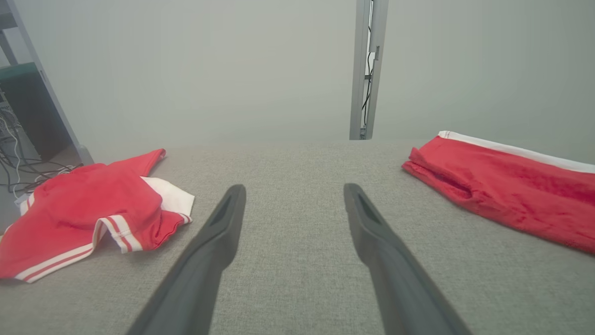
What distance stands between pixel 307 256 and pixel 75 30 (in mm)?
918

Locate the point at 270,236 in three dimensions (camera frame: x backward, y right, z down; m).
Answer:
(-0.253, -0.028, 0.069)

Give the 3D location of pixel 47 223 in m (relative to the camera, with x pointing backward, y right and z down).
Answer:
(-0.262, -0.273, 0.062)

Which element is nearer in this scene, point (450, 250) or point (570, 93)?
point (450, 250)

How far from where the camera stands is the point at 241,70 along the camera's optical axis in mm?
691

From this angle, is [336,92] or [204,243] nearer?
[204,243]

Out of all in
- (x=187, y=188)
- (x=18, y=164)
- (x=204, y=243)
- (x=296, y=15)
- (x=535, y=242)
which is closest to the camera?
(x=204, y=243)

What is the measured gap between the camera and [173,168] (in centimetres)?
40.7

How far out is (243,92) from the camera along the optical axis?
723mm

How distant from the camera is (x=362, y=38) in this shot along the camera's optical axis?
2.047 ft

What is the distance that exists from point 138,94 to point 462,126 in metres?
0.986

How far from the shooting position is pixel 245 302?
0.200 metres

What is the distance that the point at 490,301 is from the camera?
0.186 m

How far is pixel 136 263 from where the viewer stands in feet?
0.776

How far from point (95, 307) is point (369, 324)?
221 mm

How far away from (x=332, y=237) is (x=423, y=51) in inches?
23.83

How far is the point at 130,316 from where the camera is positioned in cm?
19.5

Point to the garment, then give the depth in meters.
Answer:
(519, 193), 0.251 meters
